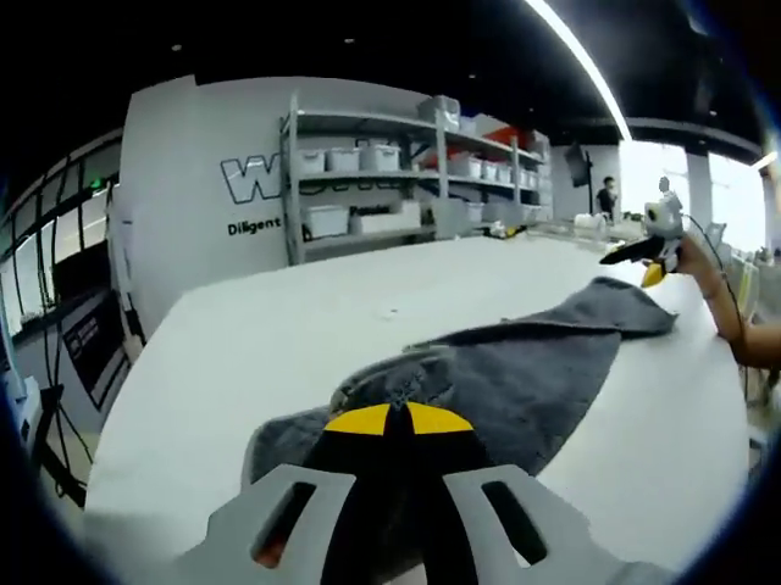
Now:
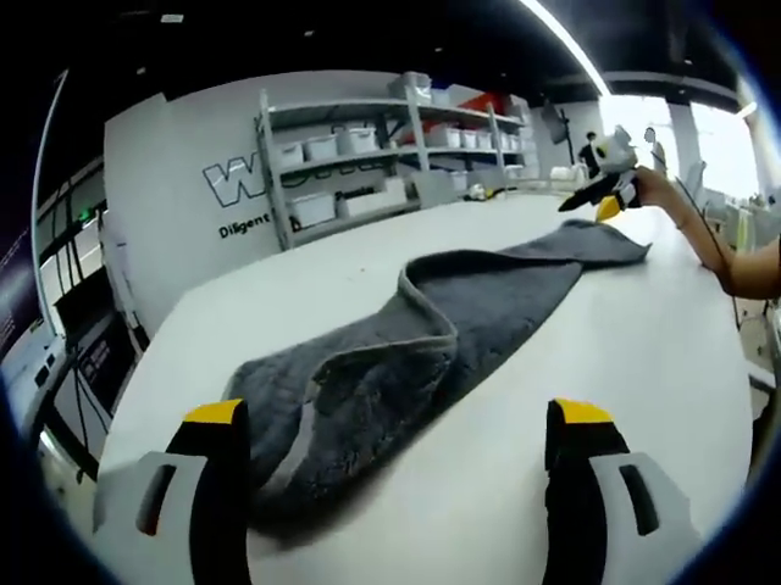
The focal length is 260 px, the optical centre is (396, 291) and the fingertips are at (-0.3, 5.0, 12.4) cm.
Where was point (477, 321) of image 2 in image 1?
[538, 399]
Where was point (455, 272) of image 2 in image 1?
[508, 336]
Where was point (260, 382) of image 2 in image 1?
[293, 449]
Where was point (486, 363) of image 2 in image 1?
[553, 449]
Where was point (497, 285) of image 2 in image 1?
[549, 356]
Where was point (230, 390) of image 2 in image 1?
[253, 457]
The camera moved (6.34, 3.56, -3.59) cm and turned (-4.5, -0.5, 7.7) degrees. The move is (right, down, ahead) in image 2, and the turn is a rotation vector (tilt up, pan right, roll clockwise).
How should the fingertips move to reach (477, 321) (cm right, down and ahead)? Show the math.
In image 1: (538, 399)
Lens distortion: too large to triangulate
Estimated depth ≈ 23.8 cm
Right of the camera ≈ 7.8 cm
Down from the camera ≈ 2.8 cm
Offset = (right, down, depth) − fingertips = (7.8, 2.8, 23.8) − (-0.3, 5.0, 12.4) = (8.1, -2.2, 11.4) cm
Would the fingertips close on that exact spot? no
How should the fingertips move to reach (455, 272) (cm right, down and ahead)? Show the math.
In image 1: (508, 336)
Lens distortion: too large to triangulate
Estimated depth ≈ 33.2 cm
Right of the camera ≈ 7.8 cm
Down from the camera ≈ -2.5 cm
Offset = (right, down, depth) − fingertips = (7.8, -2.5, 33.2) − (-0.3, 5.0, 12.4) = (8.1, -7.5, 20.8) cm
Would the fingertips close on that exact spot? no
